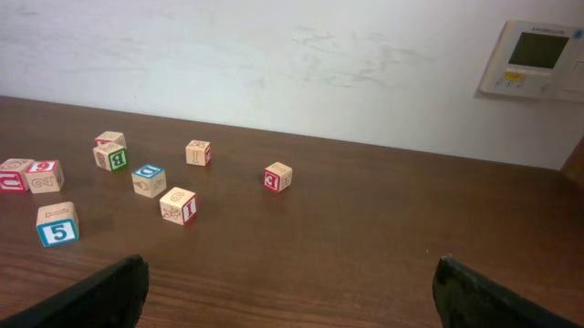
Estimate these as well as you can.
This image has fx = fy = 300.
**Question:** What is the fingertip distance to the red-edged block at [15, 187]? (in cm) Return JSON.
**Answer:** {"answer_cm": 44.0}

